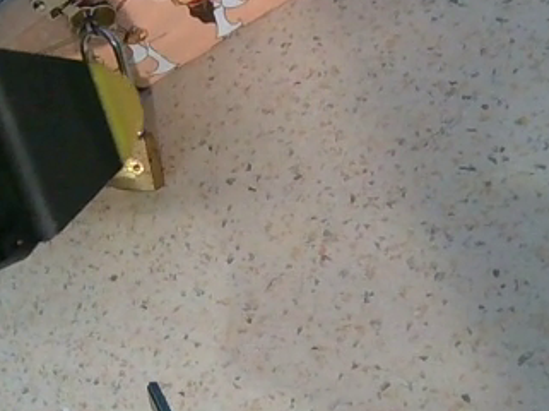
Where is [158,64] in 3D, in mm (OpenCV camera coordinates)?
(-55, -66, 312)

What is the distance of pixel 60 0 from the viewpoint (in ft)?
0.85

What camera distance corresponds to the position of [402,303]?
22.9cm

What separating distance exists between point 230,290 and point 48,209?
0.295 ft

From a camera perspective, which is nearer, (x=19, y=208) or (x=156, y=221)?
(x=19, y=208)

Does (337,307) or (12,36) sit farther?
(12,36)

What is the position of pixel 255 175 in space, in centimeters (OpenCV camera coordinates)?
(-0.8, -1.2, 27.7)

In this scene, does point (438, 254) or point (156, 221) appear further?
point (156, 221)

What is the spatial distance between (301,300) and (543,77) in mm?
111

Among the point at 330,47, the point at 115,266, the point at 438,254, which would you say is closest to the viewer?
the point at 438,254

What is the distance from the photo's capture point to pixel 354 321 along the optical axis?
9.27 inches

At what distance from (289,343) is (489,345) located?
0.229 feet

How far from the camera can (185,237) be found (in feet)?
0.94

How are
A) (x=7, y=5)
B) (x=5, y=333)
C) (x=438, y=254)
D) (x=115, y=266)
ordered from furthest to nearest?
(x=5, y=333), (x=115, y=266), (x=7, y=5), (x=438, y=254)

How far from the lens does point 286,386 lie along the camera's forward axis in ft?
0.79

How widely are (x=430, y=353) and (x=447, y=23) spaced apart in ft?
0.40

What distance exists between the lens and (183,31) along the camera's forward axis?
0.30 meters

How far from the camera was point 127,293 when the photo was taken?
29.1 cm

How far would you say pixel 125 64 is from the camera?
0.897 feet

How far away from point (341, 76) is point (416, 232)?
0.243 feet

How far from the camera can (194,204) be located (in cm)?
28.9

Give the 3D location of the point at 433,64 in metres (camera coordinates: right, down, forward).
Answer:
(0.058, -0.051, 0.254)

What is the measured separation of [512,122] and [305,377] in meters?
0.11
